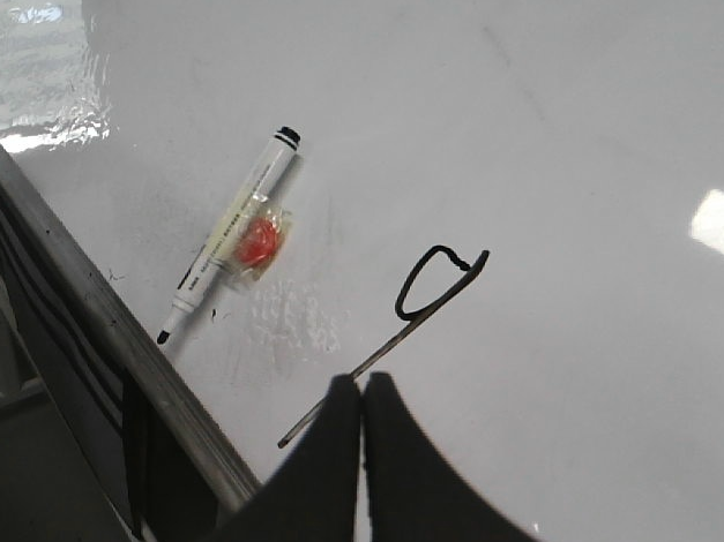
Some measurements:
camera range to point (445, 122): 0.304 meters
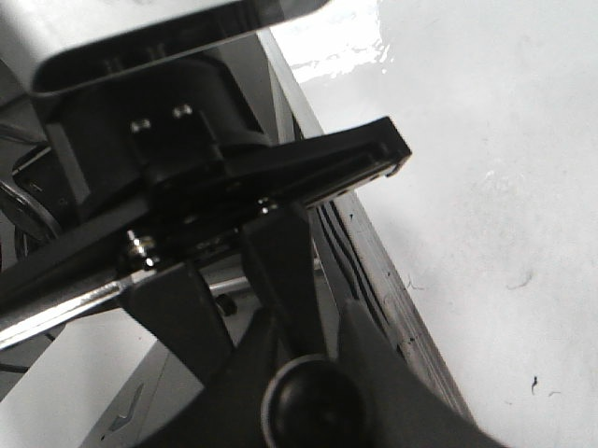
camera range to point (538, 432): 0.210 meters
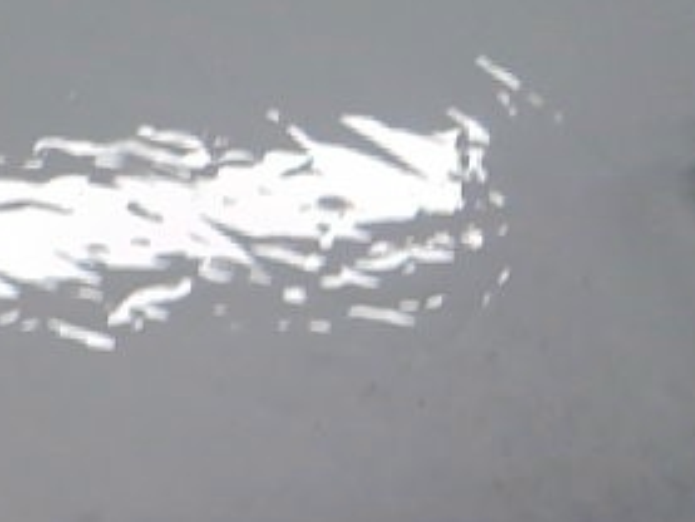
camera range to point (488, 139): 0.266 meters
